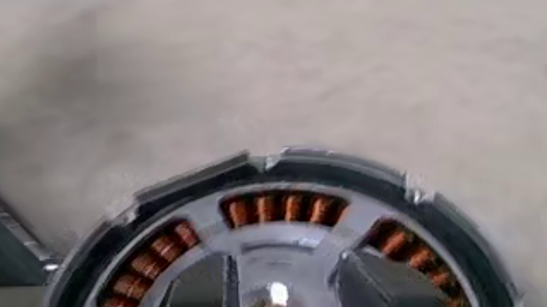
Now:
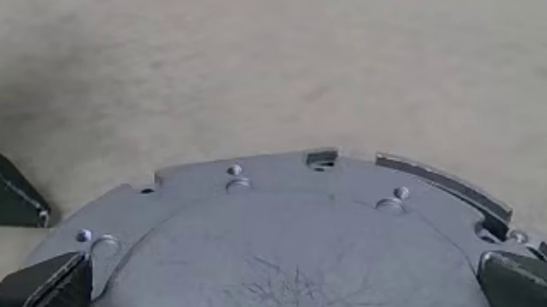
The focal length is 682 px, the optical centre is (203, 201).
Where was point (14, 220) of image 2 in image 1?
moved
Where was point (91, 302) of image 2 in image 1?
on the gripper
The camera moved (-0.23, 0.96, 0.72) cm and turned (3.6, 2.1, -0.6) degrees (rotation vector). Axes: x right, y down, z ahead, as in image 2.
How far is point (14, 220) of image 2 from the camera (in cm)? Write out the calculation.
Match in image 1: it moved, so can't triangulate
Depth ≈ 13.0 cm
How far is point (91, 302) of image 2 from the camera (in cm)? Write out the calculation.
Match in image 1: it moves with the camera, so can't triangulate
Depth ≈ 10.1 cm
